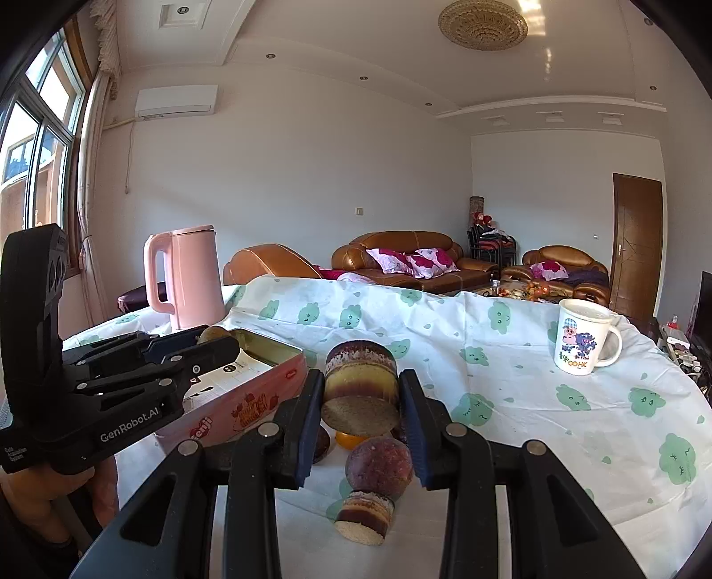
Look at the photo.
Question: Give me the range from the camera to pixel (x=265, y=137). (Unit: metres) No need to be exact.
Answer: 2.3 meters

Question: Can you tell how far pixel (x=494, y=93) is from the camera, in metres? No need to be exact.
Answer: 2.5 meters

Question: Find the depth of pixel (x=562, y=176). (Unit: metres) No need to be exact.
Answer: 3.0 meters

